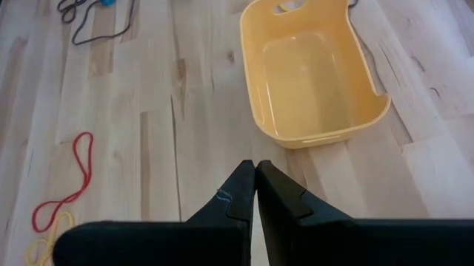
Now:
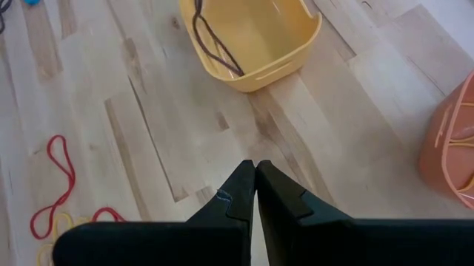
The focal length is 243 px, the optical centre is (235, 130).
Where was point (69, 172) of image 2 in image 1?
[87, 172]
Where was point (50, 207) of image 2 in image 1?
[57, 203]
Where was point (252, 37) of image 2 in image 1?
[305, 92]
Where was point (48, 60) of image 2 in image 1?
[102, 59]
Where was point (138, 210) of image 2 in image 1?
hidden
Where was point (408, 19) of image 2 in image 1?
out of view
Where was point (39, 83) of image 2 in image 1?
[87, 78]
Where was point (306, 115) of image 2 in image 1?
[344, 191]
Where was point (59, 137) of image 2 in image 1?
[88, 135]
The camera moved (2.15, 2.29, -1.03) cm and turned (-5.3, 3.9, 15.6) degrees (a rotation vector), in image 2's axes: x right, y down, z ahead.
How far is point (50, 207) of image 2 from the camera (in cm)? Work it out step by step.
Match in image 1: (57, 203)
Lens distortion: small
With the camera's turn undone = (57, 203) rotated by (5.3, -3.9, -15.6) degrees = (61, 230)
Shift in y = 230 - 207 = 23 px
Pixels from centre = 230 - 130 = 100 px
Depth = (focal length * move down - pixels from centre * move ahead) / shift = (243 * 2.29 - 100 * (-1.03)) / 23 = (556.47 - (-103)) / 23 = 659.47 / 23 = 28.7 cm
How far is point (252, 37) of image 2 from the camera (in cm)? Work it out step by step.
Match in image 1: (305, 92)
Lens distortion: small
With the camera's turn undone = (305, 92) rotated by (5.3, -3.9, -15.6) degrees = (273, 54)
Shift in x = 273 - 252 = 21 px
Pixels from centre = 273 - 235 = 38 px
Depth = (focal length * move right - pixels from centre * move ahead) / shift = (243 * 2.15 - 38 * (-1.03)) / 21 = (522.45 - (-39.14)) / 21 = 561.59 / 21 = 26.7 cm
